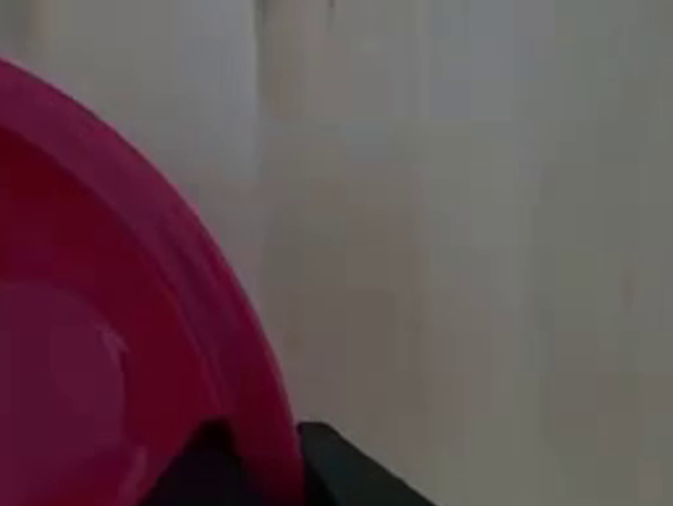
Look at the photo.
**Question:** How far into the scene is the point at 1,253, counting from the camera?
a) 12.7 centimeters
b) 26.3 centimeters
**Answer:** a)

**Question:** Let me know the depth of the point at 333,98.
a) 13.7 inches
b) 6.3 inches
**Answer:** b)

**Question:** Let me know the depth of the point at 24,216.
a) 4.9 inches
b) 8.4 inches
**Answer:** a)

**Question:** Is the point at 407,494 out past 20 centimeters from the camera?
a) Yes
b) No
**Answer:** b)

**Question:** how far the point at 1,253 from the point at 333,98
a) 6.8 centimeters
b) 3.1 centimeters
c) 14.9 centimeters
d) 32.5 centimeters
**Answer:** a)

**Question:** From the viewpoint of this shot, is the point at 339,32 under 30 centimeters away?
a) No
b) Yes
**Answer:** b)

